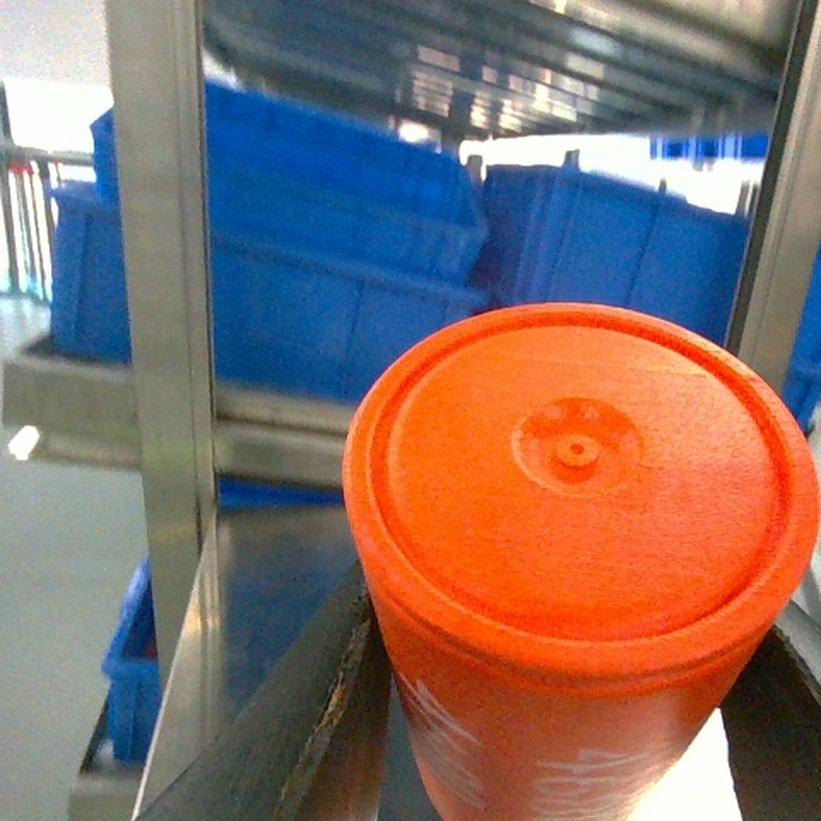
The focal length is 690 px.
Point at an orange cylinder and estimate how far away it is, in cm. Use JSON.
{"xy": [584, 491], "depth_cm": 6.8}
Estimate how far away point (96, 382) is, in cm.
66.1
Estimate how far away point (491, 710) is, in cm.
6.6
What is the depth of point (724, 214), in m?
0.788
